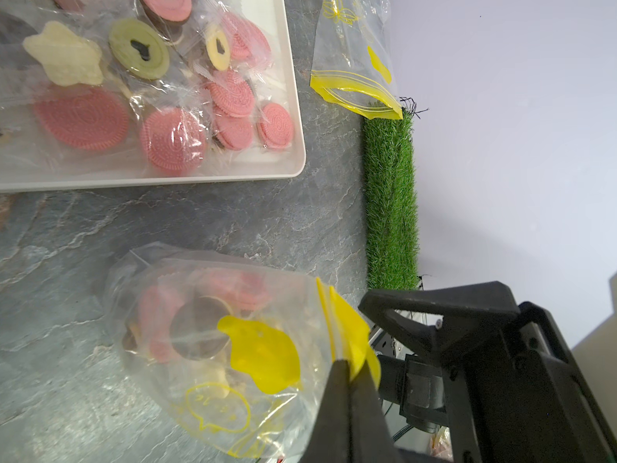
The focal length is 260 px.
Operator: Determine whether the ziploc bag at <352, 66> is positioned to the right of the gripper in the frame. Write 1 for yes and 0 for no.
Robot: 1
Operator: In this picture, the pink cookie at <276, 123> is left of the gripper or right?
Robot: Left.
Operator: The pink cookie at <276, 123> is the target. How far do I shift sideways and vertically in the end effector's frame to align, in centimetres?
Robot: Left: 7.4 centimetres and up: 5.1 centimetres.
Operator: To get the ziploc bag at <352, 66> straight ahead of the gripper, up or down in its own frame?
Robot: Up.
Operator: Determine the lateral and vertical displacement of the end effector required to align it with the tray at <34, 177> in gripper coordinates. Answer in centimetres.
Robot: Left: 18.1 centimetres and up: 4.2 centimetres.
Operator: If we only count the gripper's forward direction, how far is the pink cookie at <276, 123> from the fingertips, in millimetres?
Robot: 247 millimetres.
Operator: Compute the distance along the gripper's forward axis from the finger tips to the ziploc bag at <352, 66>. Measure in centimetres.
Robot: 36.4 centimetres.
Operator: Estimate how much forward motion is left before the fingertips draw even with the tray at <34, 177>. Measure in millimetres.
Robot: 87 millimetres.
